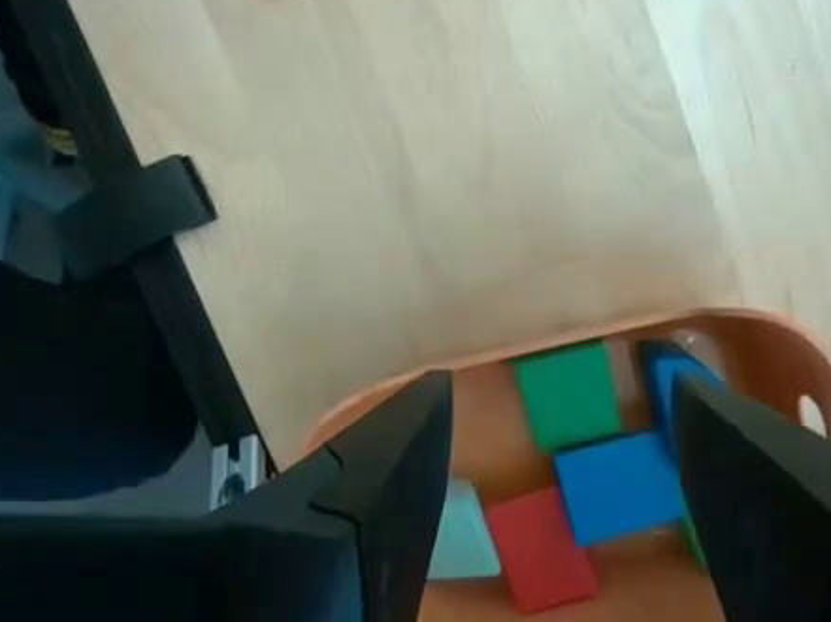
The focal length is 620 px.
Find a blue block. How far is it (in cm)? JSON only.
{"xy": [619, 474], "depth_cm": 20.7}
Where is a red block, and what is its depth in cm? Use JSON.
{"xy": [543, 558], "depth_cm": 21.3}
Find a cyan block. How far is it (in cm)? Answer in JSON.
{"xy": [464, 549], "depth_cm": 21.7}
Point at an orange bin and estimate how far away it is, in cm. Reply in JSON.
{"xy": [769, 360], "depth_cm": 19.4}
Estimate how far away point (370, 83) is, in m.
0.214
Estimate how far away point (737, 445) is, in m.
0.080
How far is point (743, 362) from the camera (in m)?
0.211
